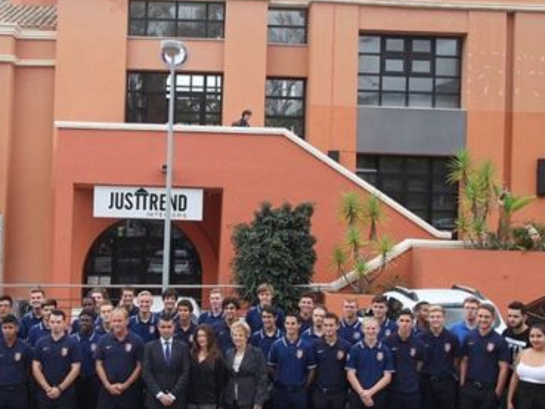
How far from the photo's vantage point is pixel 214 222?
20.8m

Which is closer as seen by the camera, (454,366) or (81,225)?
(454,366)

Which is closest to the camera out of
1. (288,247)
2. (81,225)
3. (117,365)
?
(117,365)

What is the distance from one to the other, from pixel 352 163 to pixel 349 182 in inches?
136

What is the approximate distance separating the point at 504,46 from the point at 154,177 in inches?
401

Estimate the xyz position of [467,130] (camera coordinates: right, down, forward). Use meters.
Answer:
(5.02, -1.92, 22.42)

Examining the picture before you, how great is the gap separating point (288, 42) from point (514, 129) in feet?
20.7

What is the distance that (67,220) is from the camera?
18.4 meters

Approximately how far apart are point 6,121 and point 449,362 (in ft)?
49.7

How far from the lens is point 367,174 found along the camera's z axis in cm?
2272

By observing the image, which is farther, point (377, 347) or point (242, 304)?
point (242, 304)

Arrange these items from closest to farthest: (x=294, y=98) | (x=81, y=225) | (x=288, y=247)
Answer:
1. (x=288, y=247)
2. (x=81, y=225)
3. (x=294, y=98)

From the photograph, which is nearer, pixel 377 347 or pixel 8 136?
pixel 377 347

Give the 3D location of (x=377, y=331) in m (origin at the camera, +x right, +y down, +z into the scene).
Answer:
(1.08, 1.33, 8.83)

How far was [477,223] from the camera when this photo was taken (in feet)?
57.5

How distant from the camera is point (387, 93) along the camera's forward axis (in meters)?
22.7

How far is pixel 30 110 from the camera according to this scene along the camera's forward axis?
2140cm

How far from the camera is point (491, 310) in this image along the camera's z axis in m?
9.07

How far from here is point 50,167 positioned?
21491mm

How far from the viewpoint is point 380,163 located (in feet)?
75.0

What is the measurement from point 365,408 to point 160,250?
15074 millimetres

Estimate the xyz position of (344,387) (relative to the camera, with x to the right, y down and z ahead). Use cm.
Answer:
(75, 193, 885)

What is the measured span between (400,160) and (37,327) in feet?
48.2
